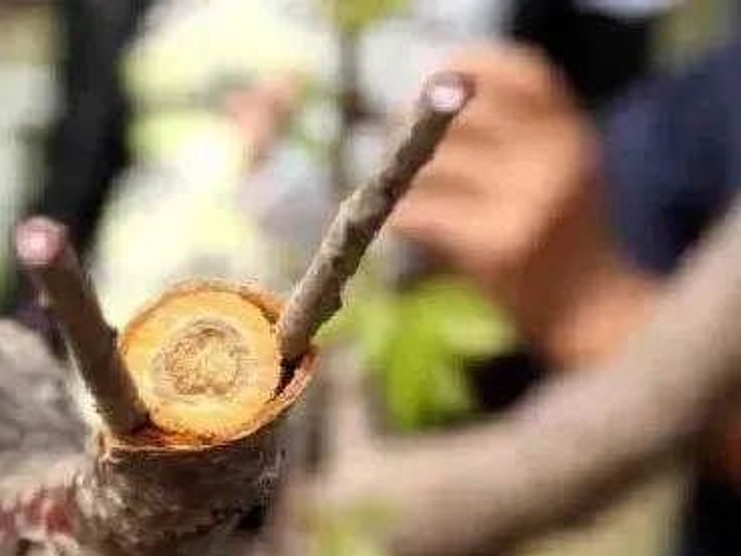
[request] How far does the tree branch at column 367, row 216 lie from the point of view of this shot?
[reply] 81.6 cm
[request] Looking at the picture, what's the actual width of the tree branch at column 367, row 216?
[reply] 1.1 cm
